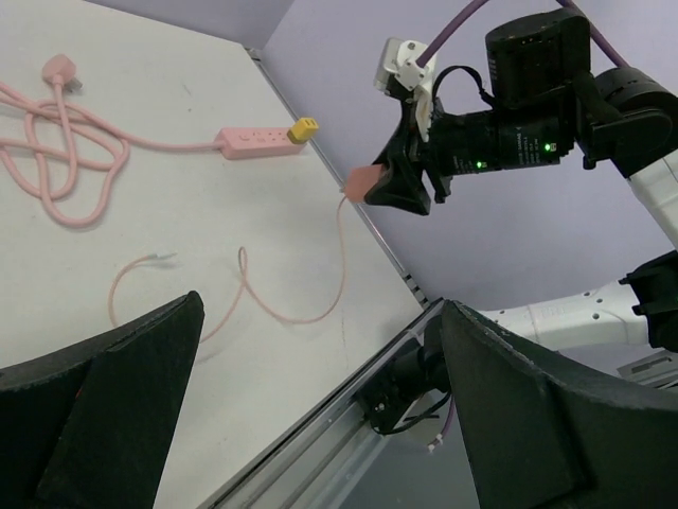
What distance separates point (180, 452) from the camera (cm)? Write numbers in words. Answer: Thirty-eight centimetres
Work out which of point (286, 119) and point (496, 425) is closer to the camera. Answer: Point (496, 425)
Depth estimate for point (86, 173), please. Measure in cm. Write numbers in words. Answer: Forty-seven centimetres
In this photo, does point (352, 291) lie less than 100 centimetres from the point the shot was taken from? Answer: Yep
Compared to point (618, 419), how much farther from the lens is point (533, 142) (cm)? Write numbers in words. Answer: Twenty-nine centimetres
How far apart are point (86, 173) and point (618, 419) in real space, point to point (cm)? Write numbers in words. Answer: Fifty-four centimetres
